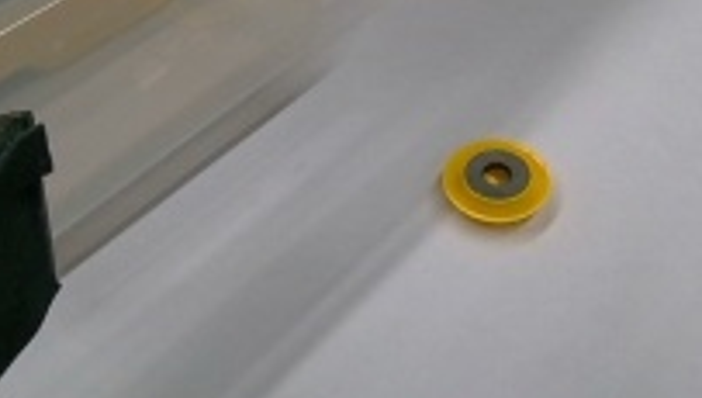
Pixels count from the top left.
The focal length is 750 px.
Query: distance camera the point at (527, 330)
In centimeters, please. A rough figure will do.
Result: ~18 cm
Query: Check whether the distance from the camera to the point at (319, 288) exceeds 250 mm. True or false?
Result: false
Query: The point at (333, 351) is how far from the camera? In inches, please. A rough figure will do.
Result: ~7 in
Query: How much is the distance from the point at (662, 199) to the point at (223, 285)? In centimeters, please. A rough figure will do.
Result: ~12 cm
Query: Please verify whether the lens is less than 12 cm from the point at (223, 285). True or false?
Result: false
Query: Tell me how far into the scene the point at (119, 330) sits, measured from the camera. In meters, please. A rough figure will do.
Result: ~0.19 m
